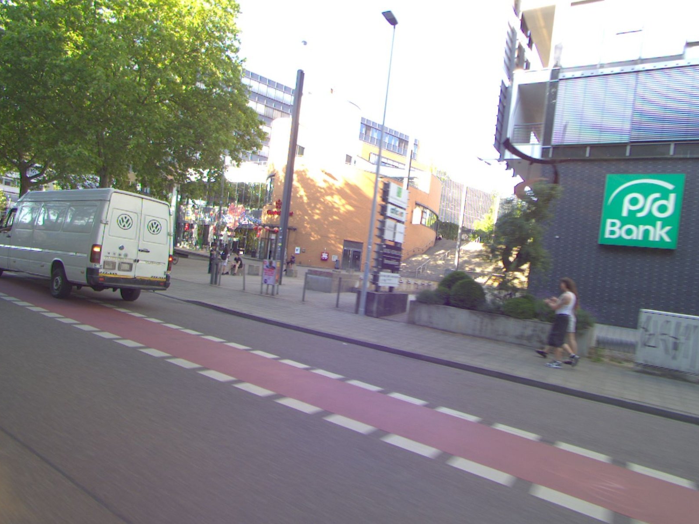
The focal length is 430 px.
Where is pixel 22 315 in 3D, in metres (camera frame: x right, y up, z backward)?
(-5.88, -0.93, -8.13)

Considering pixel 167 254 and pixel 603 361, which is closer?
pixel 603 361

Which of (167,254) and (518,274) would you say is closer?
(167,254)

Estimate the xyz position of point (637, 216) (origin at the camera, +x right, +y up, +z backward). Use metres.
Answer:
(10.67, 1.62, -15.42)

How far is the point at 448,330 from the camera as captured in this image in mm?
11590

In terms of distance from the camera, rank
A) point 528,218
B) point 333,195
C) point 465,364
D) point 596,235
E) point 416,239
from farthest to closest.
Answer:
point 416,239
point 333,195
point 596,235
point 528,218
point 465,364

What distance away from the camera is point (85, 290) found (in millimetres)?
10667

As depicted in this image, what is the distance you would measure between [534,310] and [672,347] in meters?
2.97

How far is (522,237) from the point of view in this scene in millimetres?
10681

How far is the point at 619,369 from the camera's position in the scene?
29.1ft

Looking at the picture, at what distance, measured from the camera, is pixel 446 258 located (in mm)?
51551

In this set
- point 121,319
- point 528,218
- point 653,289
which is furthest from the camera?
point 653,289

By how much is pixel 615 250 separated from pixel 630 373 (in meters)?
8.98

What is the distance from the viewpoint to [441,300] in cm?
1196

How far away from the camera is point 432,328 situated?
1185 centimetres

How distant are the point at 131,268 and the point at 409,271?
38.8 meters

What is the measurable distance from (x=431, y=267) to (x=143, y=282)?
39.8m

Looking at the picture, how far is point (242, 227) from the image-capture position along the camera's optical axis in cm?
5944

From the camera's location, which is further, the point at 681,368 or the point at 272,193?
the point at 272,193

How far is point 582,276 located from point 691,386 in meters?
9.24

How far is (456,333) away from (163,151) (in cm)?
2432

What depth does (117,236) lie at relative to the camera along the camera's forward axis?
9.72 metres

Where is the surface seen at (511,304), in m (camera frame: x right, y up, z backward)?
(4.17, -1.04, -10.80)
